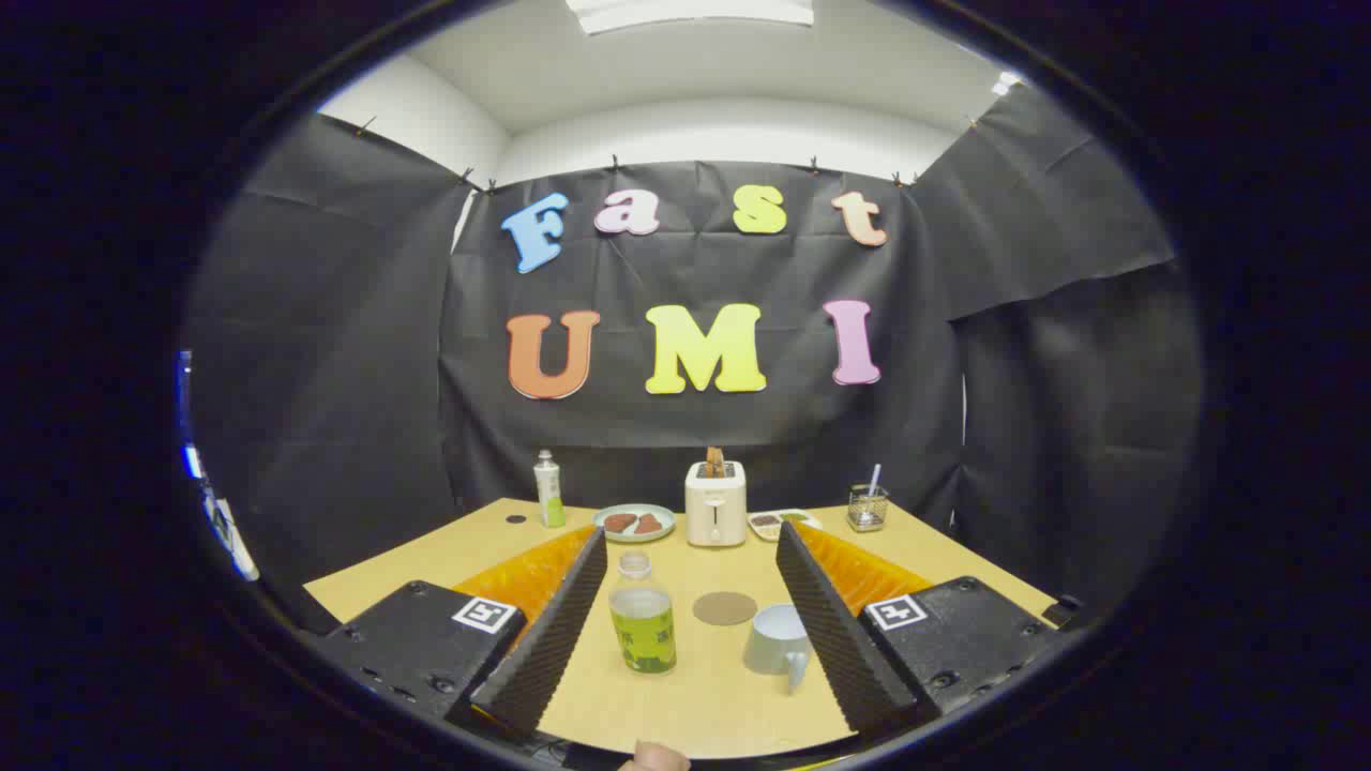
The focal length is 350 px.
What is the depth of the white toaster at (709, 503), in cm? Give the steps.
Physical span ≈ 12.4 cm
Edges: (684, 503), (746, 503)
Span in pixels = 746 − 684 = 62 px
Depth = focal length × physical span / span in pixels = 350 × 12.4 / 62 = 70.0 cm
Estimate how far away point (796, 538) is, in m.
0.12
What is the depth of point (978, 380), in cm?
85.1
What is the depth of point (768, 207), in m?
1.05
